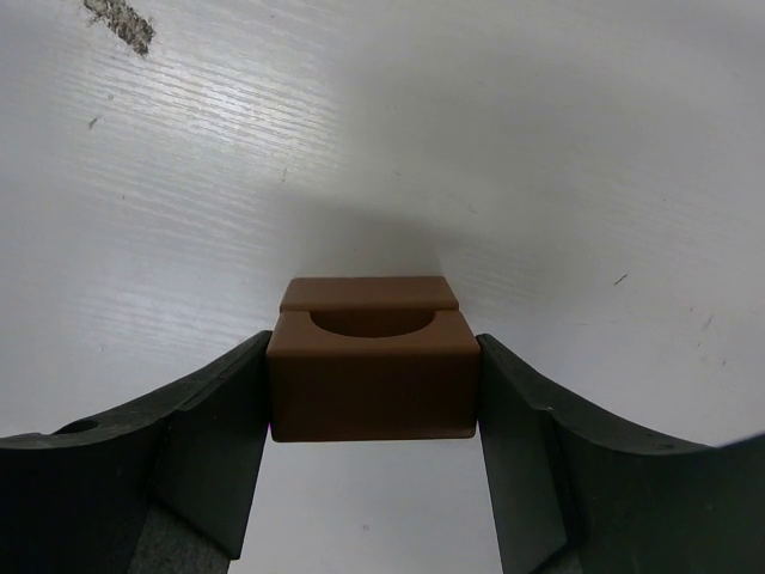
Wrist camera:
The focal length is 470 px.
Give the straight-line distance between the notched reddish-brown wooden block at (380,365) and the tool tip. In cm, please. 2.3 cm
